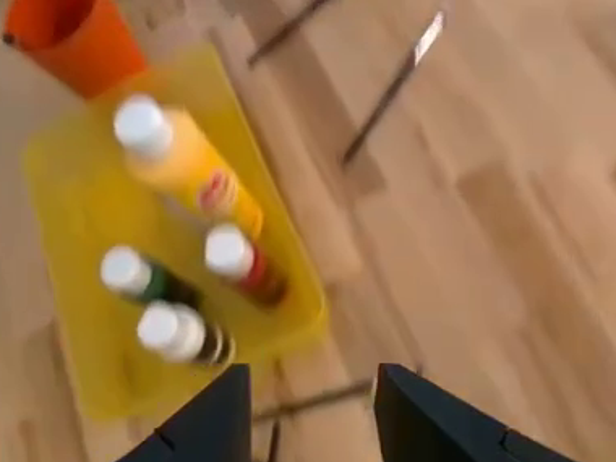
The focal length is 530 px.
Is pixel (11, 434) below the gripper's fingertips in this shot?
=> Yes.
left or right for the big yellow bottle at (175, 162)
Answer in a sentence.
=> Measured against the claw, the big yellow bottle at (175, 162) lies left.
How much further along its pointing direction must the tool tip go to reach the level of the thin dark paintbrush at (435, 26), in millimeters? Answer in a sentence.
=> Counting only the direction the gripper points, the thin dark paintbrush at (435, 26) is ahead of the jaw tips by 385 millimeters.
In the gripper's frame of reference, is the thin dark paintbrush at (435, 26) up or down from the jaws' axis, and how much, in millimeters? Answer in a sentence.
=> For the arm to point straight at the thin dark paintbrush at (435, 26), its up/down shift in gripper coordinates is 109 millimeters up.
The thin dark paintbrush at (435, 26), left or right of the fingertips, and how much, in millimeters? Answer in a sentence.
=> The side offset from the fingertips to the thin dark paintbrush at (435, 26) works out to 124 millimeters right.
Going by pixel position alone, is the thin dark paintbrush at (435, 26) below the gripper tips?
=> No.
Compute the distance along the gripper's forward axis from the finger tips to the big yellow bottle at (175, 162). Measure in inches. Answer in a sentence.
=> The along-axis distance from the fingertips to the big yellow bottle at (175, 162) works out to 8 inches.
